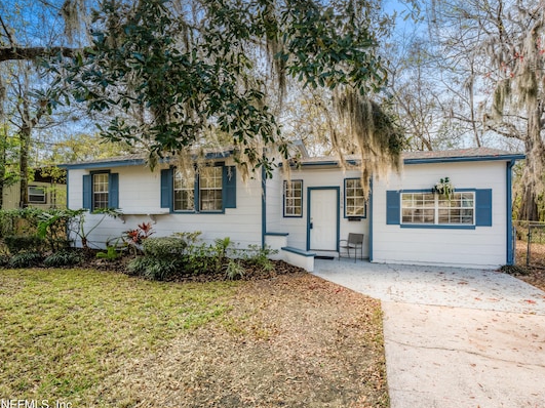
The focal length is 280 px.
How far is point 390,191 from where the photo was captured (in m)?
7.11

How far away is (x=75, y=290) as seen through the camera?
5011 millimetres

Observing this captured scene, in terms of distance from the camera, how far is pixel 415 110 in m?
12.7

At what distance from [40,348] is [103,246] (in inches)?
245

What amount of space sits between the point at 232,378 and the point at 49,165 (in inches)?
617

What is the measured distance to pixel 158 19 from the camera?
312 centimetres

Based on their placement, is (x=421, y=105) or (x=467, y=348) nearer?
(x=467, y=348)

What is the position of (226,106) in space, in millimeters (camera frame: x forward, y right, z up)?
(2852, -444, 968)

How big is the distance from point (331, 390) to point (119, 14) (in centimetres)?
432

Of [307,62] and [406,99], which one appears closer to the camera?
[307,62]

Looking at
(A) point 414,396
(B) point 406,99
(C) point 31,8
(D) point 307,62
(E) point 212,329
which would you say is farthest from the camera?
(B) point 406,99

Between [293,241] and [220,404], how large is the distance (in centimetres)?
636

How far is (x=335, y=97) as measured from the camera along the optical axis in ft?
16.1

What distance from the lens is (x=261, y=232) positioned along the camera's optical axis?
7110mm

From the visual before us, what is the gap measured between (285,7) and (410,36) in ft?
6.92

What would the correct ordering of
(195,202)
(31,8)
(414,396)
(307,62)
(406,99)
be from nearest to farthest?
(414,396), (307,62), (31,8), (195,202), (406,99)

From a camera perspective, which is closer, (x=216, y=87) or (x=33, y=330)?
(x=216, y=87)

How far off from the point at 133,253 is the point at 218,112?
20.3 feet

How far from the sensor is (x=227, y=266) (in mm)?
6355

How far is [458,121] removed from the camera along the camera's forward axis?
40.3 ft

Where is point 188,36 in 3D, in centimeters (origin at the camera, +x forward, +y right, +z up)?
(389, -111, 224)

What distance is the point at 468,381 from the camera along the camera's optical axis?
2.28 metres

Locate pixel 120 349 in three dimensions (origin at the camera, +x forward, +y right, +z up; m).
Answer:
(2.96, -1.52, -1.47)
